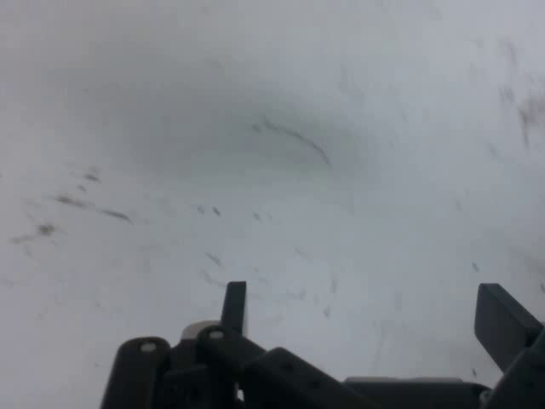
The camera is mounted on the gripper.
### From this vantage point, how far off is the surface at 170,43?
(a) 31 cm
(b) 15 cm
(a) 31 cm

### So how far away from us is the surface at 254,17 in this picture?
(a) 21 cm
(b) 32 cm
(b) 32 cm

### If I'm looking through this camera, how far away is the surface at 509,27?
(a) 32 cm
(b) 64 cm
(a) 32 cm

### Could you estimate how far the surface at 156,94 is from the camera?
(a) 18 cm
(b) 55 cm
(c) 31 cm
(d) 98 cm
(c) 31 cm

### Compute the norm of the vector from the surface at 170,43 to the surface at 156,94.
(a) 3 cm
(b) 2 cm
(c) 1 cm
(a) 3 cm

